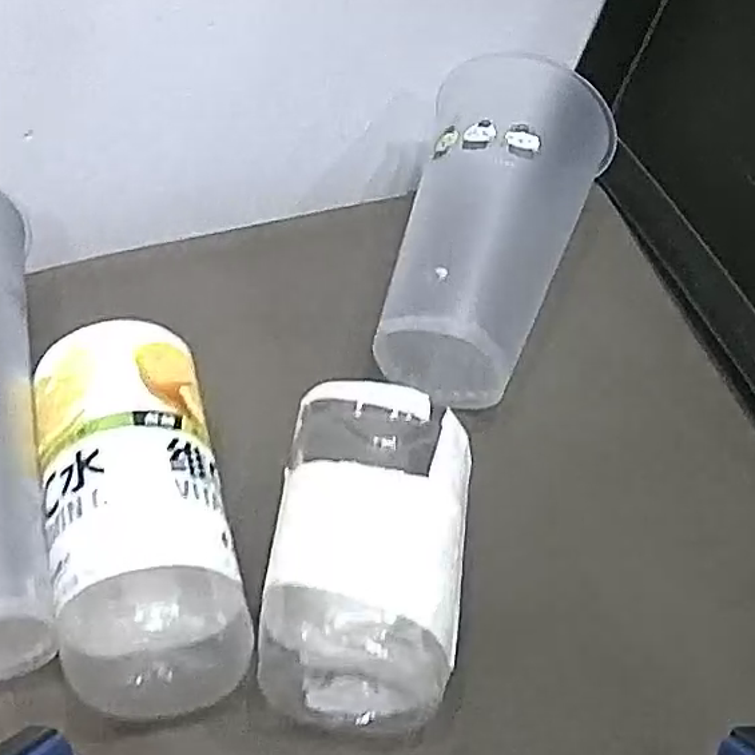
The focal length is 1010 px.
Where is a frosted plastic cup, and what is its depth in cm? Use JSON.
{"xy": [523, 146], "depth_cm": 36.5}
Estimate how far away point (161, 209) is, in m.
0.454
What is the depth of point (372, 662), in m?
0.274
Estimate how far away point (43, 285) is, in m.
0.398
